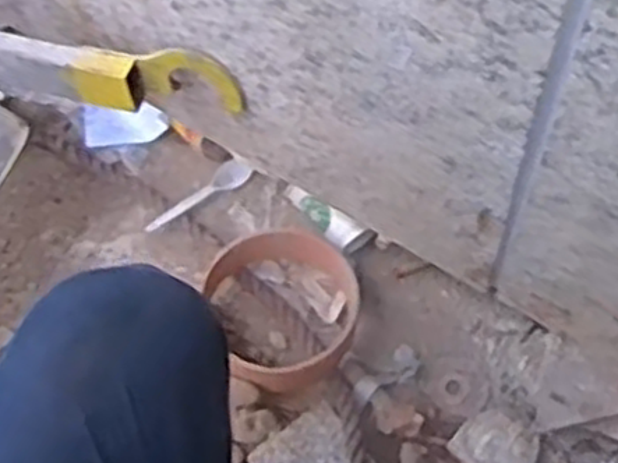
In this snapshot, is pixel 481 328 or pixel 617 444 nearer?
pixel 617 444

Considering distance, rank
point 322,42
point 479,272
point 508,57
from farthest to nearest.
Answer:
point 479,272 > point 322,42 > point 508,57

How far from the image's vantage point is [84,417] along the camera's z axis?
0.519 meters

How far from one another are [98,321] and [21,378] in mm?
53

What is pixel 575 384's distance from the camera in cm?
85.9

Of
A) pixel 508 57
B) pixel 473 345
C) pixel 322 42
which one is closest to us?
pixel 508 57

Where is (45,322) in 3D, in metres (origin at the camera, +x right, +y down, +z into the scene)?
(-0.148, 0.052, 0.540)

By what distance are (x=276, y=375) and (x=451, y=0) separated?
1.624ft

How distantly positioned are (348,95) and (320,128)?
0.270 feet

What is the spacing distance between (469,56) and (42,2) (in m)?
0.536

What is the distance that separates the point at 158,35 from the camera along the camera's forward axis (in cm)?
86.2

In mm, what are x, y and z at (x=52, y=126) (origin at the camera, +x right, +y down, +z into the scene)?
(-306, -125, 1149)

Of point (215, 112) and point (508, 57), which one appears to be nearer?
point (508, 57)

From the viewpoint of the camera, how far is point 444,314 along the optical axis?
101.2 centimetres

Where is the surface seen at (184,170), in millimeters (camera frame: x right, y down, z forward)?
(-143, -70, 1110)

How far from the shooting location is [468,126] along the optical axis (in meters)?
0.689

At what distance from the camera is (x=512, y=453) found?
2.959 ft

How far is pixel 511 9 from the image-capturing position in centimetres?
55.5

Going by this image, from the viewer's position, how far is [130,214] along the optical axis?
108.7 cm

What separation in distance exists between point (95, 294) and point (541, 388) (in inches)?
19.31

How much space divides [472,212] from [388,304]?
25.8 cm

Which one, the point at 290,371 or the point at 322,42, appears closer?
the point at 322,42

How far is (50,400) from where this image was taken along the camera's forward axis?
0.521 metres
